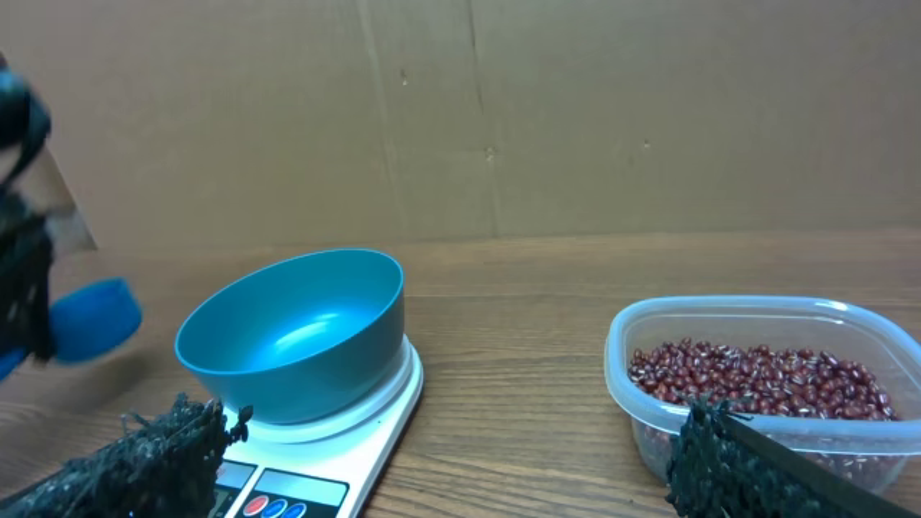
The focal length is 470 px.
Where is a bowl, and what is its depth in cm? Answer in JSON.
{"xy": [289, 343], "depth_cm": 40.9}
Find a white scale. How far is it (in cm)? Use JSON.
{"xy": [302, 472], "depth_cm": 30.4}
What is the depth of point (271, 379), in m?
0.282
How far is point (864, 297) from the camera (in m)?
0.413
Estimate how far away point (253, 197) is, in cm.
75.0
